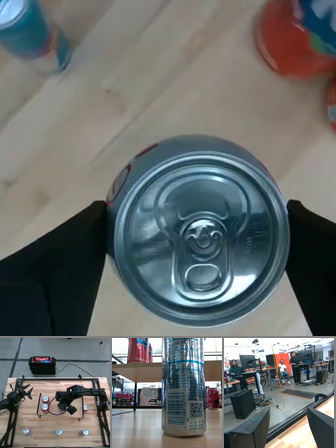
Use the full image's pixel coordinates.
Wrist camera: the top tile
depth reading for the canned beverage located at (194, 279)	9.2 cm
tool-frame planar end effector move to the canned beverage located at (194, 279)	0.3 cm left, then 0.9 cm down
